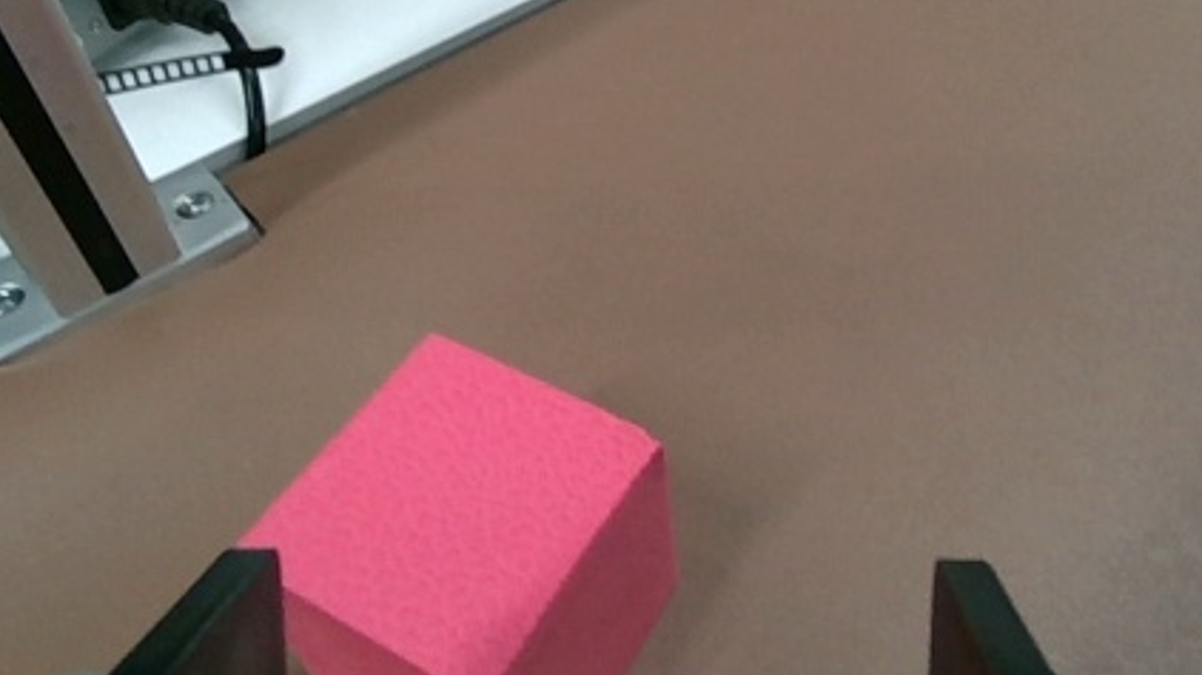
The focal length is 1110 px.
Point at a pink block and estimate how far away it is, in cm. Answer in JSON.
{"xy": [477, 542], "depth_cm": 20.5}
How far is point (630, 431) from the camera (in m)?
0.221
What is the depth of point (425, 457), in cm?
21.9
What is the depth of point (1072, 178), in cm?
35.1
